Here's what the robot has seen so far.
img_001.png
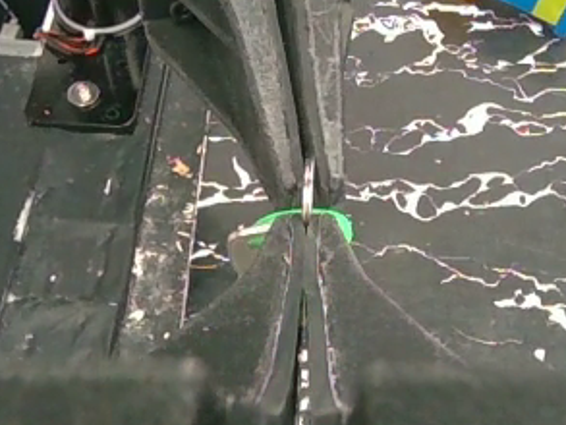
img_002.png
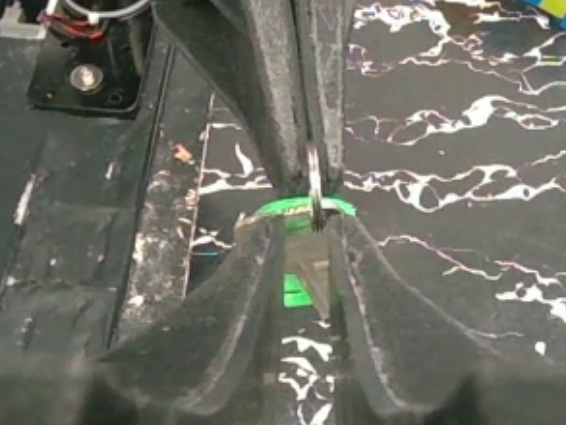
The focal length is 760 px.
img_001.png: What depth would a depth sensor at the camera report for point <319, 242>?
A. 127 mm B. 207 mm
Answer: A.
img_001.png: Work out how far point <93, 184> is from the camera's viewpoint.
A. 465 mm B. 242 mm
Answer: A.
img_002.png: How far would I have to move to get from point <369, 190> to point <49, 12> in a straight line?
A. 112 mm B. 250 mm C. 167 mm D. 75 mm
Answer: B.
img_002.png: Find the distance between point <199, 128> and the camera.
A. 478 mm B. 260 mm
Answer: A.
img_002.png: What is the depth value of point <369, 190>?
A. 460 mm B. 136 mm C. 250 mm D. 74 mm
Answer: A.
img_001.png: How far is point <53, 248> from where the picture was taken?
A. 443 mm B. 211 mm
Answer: A.
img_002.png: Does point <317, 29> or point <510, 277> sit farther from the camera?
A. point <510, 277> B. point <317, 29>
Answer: A.
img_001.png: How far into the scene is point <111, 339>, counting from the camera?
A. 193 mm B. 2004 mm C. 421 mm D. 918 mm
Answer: C.
